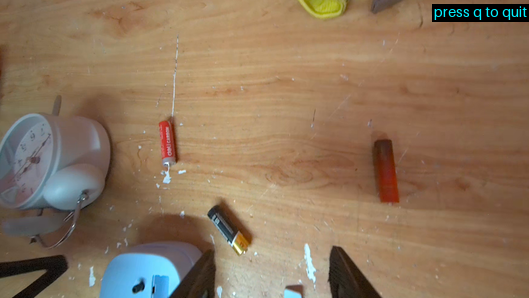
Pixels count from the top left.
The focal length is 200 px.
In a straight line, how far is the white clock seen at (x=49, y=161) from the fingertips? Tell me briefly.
Close to 0.262 meters.
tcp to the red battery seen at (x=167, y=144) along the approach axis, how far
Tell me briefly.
About 0.140 meters, forward only.
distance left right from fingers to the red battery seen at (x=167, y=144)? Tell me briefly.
It comes to 0.122 meters to the left.
